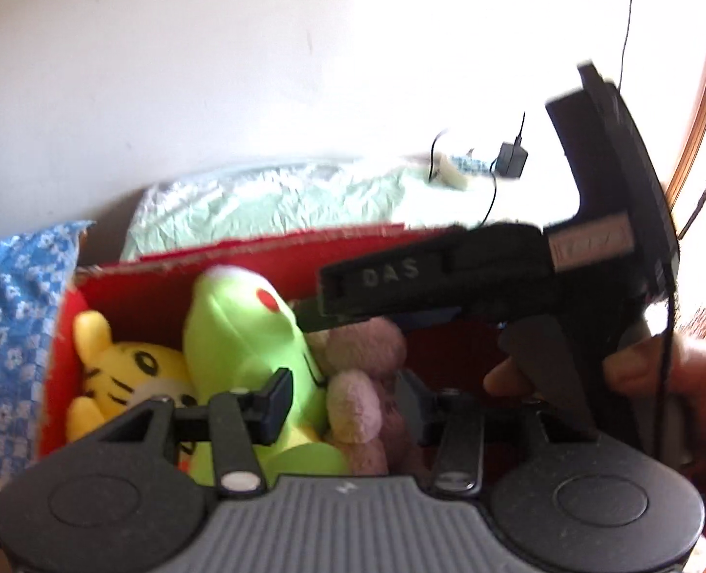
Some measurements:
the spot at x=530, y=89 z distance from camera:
60.5cm
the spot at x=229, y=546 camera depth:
4.2cm
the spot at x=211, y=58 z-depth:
42.4cm
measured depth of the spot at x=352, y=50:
48.2cm
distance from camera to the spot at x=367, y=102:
55.1cm
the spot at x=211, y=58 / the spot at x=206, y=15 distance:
6.9cm
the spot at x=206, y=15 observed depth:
37.7cm
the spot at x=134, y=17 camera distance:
33.6cm
